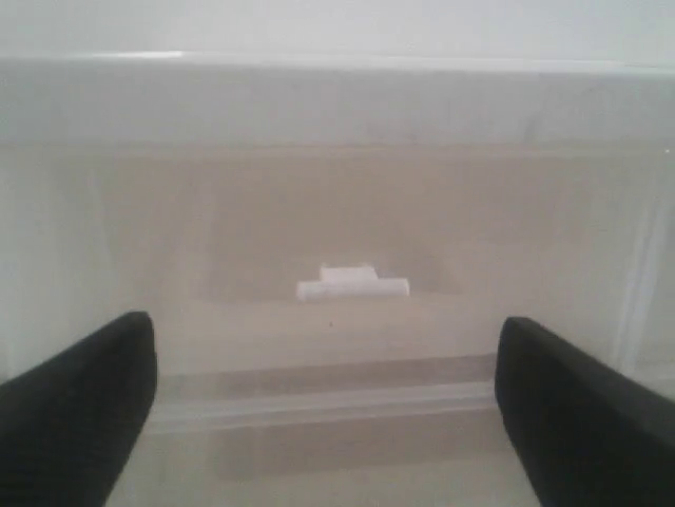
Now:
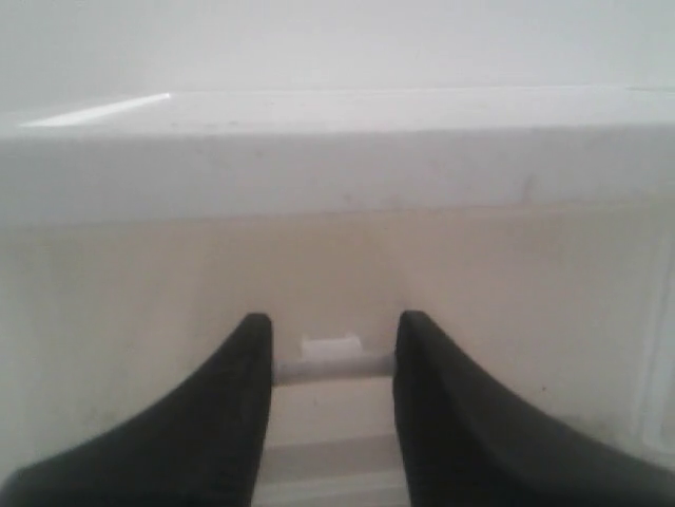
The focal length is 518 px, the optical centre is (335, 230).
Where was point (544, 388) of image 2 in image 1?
[537, 319]
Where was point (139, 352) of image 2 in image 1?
[171, 274]
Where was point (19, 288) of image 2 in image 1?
[64, 209]
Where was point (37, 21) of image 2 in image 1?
out of view
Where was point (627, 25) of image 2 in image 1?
[623, 3]
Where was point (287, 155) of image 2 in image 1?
[317, 87]
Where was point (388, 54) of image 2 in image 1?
[392, 23]
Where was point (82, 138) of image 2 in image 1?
[135, 63]
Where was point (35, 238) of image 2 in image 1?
[82, 160]
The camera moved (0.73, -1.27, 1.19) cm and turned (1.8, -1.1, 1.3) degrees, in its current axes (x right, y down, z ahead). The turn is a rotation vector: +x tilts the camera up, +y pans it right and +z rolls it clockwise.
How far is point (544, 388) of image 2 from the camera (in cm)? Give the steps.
Same point in image 1: (537, 319)
Lens distortion: small
Without the rotation = (537, 319) rotated by (-1.8, 1.1, -1.3) degrees = (552, 332)
Parallax in y = 332 - 388 = -56 px
Pixels from centre = 332 - 230 = 102 px
Depth = (focal length * move down - pixels from centre * move ahead) / parallax = (518 * (-1.27) - 102 * 1.19) / (-56) = (-657.86 - 121.38) / (-56) = -779.24 / (-56) = 13.9 cm
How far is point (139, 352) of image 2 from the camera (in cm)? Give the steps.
Same point in image 1: (171, 274)
Lens distortion: small
Without the rotation = (171, 274) rotated by (-1.8, 1.1, -1.3) degrees = (183, 294)
Parallax in y = 294 - 352 = -58 px
Pixels from centre = 294 - 230 = 64 px
Depth = (focal length * move down - pixels from centre * move ahead) / parallax = (518 * (-1.27) - 64 * 1.19) / (-58) = (-657.86 - 76.16) / (-58) = -734.02 / (-58) = 12.7 cm
